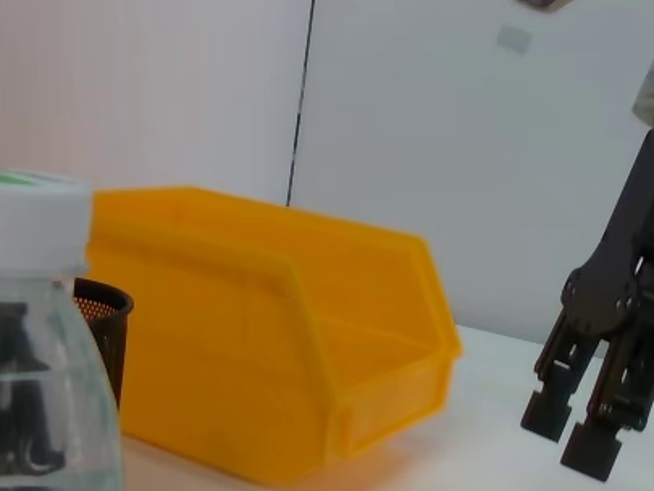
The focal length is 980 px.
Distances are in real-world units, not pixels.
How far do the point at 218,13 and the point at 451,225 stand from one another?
28.5 cm

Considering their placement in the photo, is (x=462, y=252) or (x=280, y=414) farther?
(x=462, y=252)

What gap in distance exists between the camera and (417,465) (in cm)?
55.5

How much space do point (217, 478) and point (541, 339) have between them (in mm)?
458

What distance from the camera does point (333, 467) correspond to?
53.8 cm

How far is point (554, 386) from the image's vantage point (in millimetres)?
477

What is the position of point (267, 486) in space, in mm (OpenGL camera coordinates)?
(-30, -122, -503)

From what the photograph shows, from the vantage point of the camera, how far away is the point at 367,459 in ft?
1.820

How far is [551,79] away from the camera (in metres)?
0.861

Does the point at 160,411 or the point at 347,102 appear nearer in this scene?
the point at 160,411

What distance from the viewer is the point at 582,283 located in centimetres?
46.7

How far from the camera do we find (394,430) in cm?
51.9

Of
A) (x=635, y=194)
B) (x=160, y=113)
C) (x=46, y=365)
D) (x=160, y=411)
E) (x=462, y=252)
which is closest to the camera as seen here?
(x=46, y=365)

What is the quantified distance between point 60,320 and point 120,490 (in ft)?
0.138

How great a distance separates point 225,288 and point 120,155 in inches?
11.00

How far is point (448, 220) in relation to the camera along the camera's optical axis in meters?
0.910

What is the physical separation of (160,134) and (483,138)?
0.975 feet

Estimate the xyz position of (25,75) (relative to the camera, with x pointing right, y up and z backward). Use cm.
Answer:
(-19.0, 10.8, -63.4)

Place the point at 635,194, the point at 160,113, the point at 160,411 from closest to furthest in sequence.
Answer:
the point at 635,194 → the point at 160,411 → the point at 160,113

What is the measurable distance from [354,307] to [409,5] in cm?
41.1

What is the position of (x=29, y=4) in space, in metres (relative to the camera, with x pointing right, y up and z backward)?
(-0.185, 0.151, -0.626)

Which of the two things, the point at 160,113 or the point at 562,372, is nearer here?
the point at 562,372

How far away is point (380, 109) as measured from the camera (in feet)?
3.041
